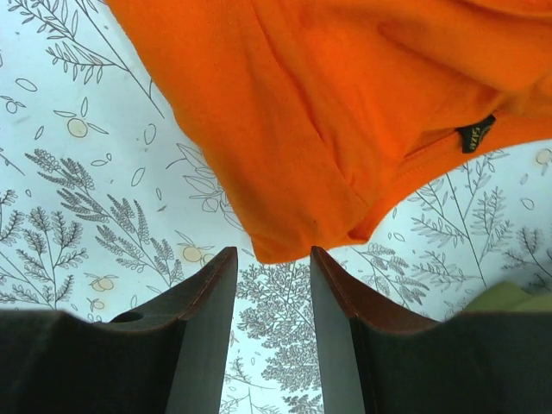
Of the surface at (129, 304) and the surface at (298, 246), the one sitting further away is the surface at (129, 304).
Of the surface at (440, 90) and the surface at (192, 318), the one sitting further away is the surface at (440, 90).
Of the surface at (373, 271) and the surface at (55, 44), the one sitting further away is the surface at (373, 271).
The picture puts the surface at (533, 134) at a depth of seventeen centimetres.
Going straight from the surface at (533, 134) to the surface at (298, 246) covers thirteen centimetres.
